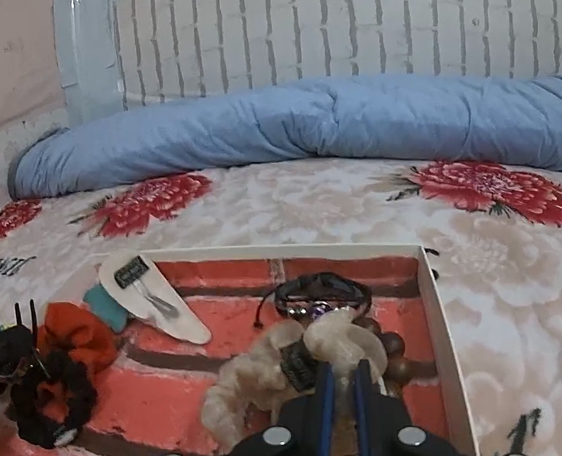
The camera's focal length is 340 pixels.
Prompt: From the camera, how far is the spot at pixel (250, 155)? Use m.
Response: 0.662 m.

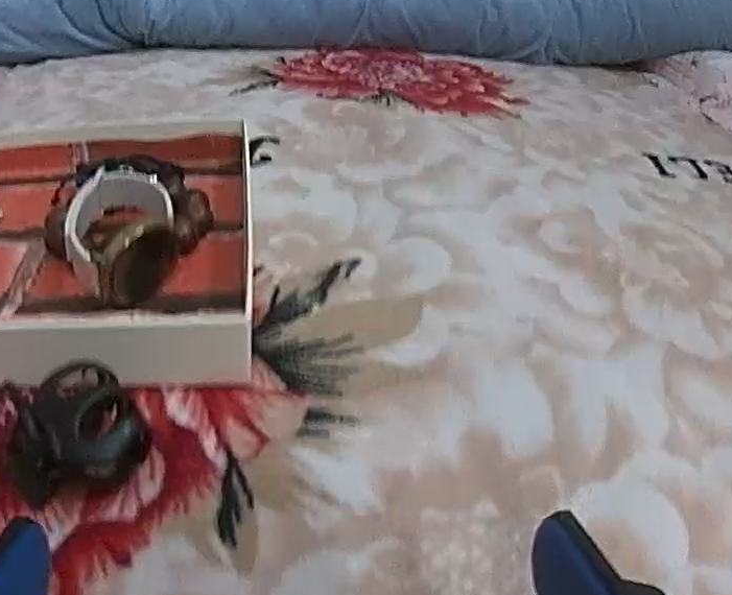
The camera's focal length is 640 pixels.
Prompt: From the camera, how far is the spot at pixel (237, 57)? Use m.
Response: 0.724 m.

